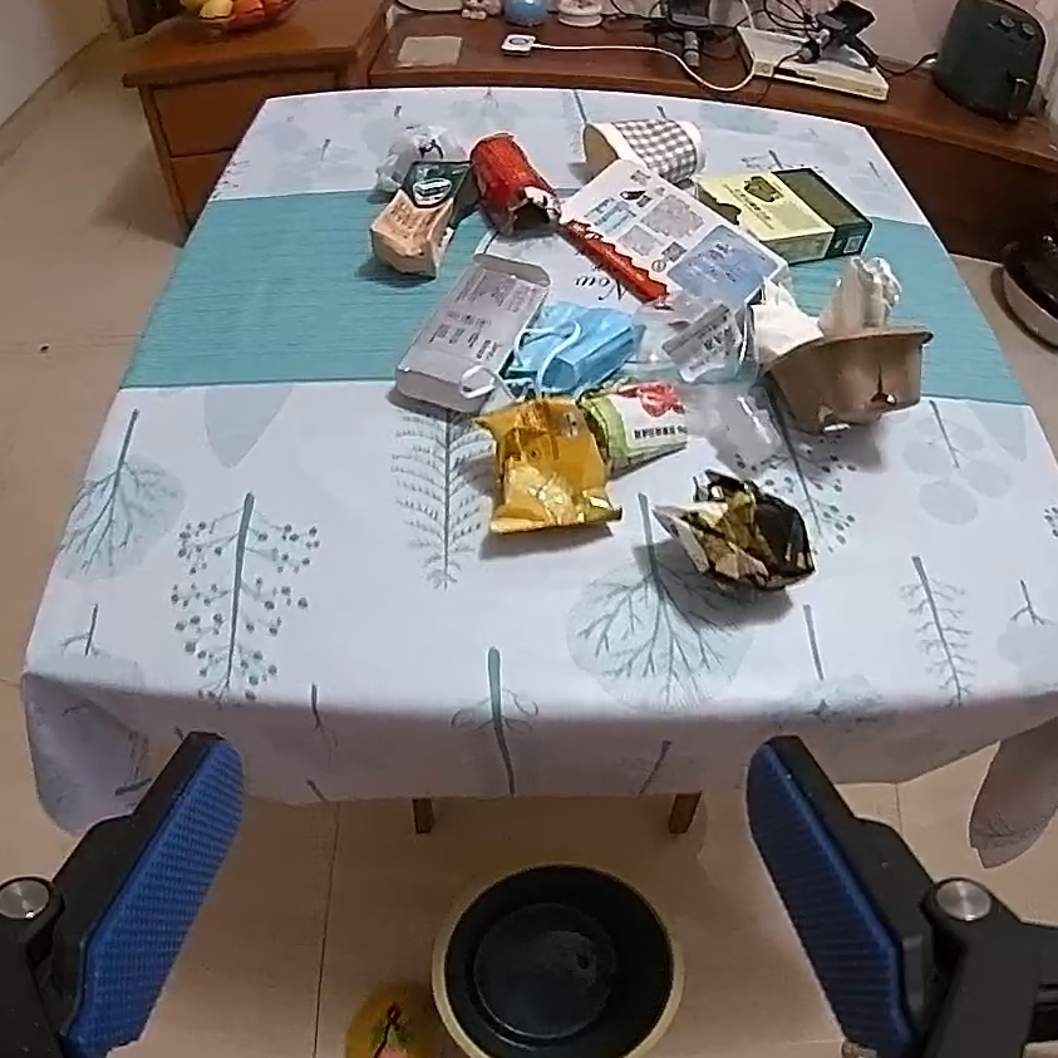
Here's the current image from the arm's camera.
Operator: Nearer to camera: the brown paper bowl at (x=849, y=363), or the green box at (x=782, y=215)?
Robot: brown paper bowl
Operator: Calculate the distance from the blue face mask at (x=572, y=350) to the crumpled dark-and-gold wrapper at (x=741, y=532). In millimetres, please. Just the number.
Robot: 168
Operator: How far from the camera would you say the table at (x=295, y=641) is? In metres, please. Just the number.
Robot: 0.380
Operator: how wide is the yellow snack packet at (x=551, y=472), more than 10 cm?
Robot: no
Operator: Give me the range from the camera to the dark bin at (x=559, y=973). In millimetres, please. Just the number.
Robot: 818
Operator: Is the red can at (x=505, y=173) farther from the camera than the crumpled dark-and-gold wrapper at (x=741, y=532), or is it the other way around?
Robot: red can
